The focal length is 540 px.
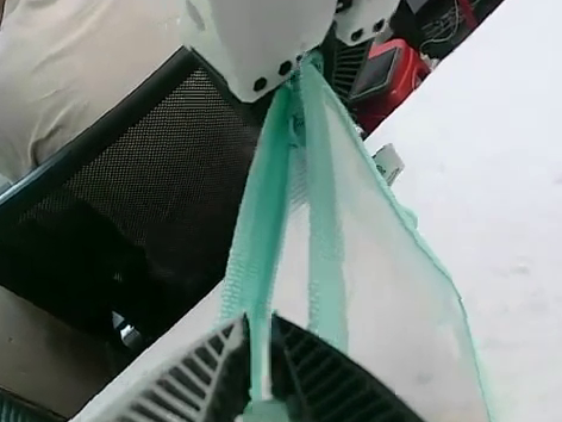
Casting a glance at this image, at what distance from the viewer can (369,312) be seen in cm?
31.3

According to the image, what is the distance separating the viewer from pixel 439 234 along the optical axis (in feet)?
1.068

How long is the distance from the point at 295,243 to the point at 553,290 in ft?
0.545

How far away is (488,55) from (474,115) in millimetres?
61

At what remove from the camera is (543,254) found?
0.932 feet

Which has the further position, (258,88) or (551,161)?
(551,161)

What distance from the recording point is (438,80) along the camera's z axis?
0.414 metres

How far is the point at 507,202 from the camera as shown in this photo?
0.317m

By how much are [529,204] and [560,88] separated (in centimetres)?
9.5

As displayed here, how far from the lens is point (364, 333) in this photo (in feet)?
1.007

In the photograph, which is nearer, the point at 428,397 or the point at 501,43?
the point at 428,397

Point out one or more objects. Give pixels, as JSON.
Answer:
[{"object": "teal zipper strip", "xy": [272, 211]}]

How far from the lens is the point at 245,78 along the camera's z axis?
180mm

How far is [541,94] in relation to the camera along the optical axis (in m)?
0.356

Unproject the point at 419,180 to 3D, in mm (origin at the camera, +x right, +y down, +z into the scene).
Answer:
(93, -20, 361)

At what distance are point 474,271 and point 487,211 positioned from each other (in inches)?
1.65

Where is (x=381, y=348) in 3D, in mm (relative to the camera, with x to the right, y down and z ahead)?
(56, 76, 296)

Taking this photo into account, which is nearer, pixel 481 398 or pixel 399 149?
pixel 481 398
